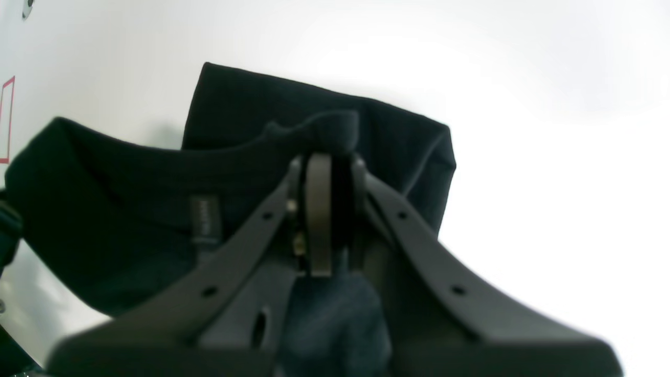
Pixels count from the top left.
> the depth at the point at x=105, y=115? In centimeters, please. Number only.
33.8
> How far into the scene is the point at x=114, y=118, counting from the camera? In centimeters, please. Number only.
33.5
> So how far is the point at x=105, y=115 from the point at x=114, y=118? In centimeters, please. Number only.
1.4
